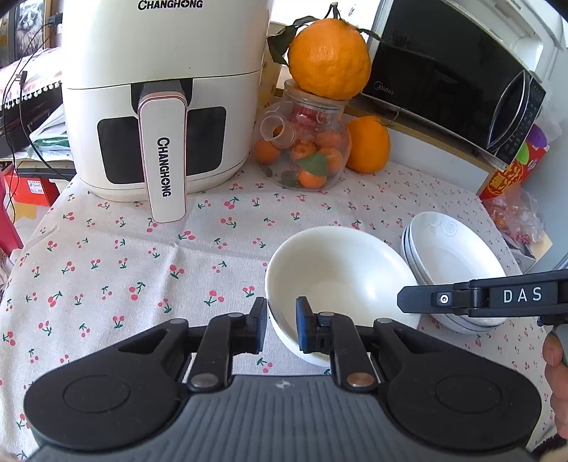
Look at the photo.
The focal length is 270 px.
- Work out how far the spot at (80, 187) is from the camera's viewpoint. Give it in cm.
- 26.2 centimetres.
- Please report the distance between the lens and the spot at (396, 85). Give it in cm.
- 36.8 centimetres.
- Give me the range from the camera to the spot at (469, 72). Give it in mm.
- 330 millimetres.
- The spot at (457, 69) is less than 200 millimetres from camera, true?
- No.
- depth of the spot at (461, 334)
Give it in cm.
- 24.2 centimetres.
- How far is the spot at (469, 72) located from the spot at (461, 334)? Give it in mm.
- 465 millimetres.
